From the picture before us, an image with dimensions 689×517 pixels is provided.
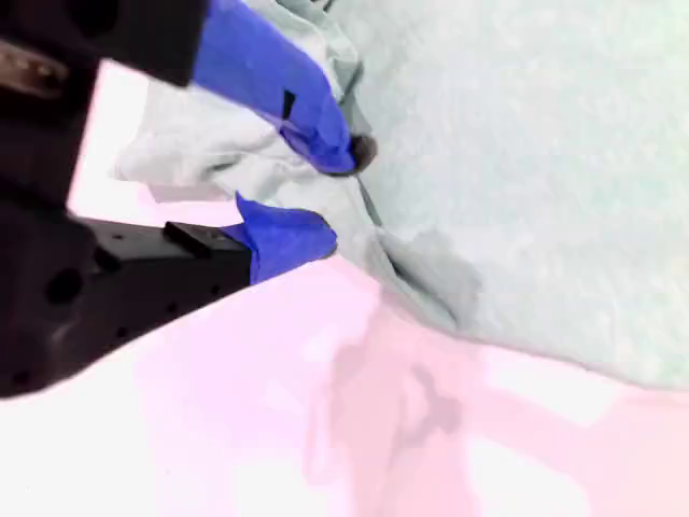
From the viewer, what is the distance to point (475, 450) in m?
0.14

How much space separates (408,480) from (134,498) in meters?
0.17

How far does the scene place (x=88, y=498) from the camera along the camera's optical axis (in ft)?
0.82

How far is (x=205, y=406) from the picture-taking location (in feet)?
0.69

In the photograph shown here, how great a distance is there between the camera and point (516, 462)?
128 millimetres

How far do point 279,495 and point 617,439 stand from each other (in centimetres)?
13.8

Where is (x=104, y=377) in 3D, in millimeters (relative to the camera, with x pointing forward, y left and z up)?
(250, 144, -67)

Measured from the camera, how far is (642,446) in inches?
4.32

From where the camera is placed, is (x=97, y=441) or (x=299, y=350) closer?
(x=299, y=350)

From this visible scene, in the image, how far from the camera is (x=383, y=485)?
157mm

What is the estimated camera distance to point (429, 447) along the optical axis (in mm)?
146

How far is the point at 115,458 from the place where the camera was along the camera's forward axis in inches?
9.52

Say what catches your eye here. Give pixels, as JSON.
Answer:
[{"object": "tshirt", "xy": [538, 163]}]

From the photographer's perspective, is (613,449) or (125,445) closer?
(613,449)

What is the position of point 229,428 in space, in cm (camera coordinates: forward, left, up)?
(20.3, 5.7, -7.9)

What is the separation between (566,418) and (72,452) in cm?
27.8

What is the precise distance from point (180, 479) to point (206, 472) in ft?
0.07

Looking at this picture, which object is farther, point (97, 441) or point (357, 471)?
point (97, 441)
